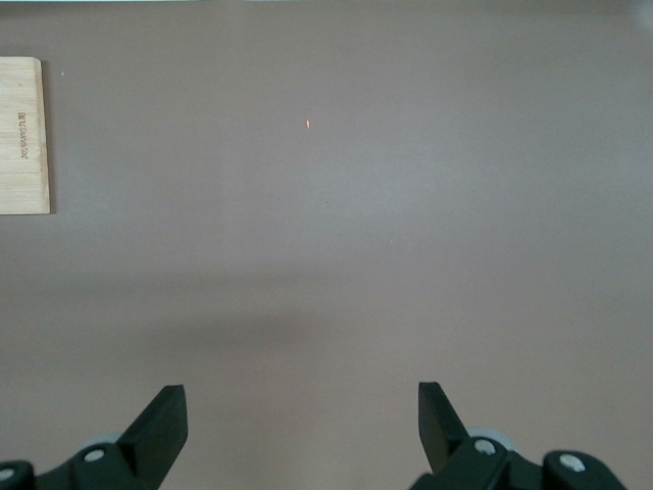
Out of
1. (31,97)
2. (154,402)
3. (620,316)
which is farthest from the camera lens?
(620,316)

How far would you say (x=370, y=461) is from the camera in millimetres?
652

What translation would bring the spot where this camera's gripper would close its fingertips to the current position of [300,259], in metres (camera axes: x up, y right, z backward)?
(0.039, -0.035, -0.471)

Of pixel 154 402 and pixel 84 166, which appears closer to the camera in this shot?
pixel 154 402

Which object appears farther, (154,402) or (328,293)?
(328,293)

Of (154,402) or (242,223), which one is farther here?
(242,223)

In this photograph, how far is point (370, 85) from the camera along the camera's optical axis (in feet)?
2.041

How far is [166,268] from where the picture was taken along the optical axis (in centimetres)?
63.1

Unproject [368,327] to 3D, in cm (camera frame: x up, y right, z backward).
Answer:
(-13.1, 6.5, -64.1)

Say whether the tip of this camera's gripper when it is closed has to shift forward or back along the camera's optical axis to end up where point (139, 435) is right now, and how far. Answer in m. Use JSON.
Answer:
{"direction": "back", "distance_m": 0.047}

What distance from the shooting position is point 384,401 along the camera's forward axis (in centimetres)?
64.7

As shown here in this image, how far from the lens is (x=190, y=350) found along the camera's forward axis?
638 mm

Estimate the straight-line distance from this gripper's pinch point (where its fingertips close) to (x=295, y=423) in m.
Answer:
0.537

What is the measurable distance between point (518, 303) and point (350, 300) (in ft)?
0.908

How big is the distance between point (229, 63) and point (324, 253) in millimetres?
335

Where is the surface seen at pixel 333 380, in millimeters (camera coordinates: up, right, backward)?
(-218, 7, -644)

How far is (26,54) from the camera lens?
610 mm

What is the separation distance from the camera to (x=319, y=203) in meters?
0.631

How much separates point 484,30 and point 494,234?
32.5cm

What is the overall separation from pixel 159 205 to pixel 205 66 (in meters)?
0.230

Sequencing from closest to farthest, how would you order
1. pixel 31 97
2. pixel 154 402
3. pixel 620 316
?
pixel 154 402, pixel 31 97, pixel 620 316

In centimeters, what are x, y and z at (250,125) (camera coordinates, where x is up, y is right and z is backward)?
(19.2, -12.4, -62.2)

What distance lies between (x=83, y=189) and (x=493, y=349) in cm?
71.1

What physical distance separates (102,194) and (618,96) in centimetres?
84.2

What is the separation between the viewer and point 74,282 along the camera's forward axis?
0.629m

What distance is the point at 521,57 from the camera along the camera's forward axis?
2.047 feet

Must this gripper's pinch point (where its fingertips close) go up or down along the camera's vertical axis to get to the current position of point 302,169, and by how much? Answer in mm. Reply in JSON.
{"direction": "up", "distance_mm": 181}
